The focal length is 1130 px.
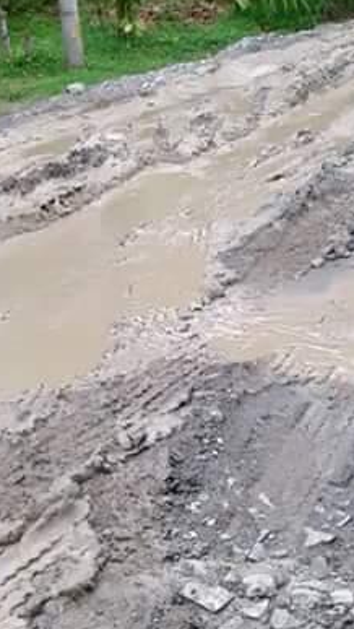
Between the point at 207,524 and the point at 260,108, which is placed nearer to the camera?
the point at 207,524

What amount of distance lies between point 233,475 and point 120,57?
8987 millimetres

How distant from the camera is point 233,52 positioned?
40.6ft

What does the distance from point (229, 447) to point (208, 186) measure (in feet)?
12.0

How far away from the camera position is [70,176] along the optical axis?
335 inches

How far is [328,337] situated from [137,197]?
2.64m

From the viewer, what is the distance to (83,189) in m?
8.19

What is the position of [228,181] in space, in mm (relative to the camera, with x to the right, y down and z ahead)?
(378, -982, 8333)

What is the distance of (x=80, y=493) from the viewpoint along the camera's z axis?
460 cm

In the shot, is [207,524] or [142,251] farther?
[142,251]

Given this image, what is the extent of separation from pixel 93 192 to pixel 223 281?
1.90 meters

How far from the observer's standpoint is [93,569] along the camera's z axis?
4124 millimetres

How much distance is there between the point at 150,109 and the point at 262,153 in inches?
68.0

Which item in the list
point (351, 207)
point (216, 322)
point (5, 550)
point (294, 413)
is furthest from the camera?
point (351, 207)

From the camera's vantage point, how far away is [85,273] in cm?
687

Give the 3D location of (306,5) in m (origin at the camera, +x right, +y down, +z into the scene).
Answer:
(1.68, -4.00, 14.67)

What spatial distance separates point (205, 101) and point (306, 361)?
5275 millimetres

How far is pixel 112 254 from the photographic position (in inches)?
283

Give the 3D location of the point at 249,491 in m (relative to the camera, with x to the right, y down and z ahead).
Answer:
(0.30, 0.73, 4.63)

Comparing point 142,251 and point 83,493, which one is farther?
point 142,251

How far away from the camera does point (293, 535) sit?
4.32m

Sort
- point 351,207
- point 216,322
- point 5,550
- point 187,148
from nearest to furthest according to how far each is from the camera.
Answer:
point 5,550, point 216,322, point 351,207, point 187,148

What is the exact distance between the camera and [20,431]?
5046 mm
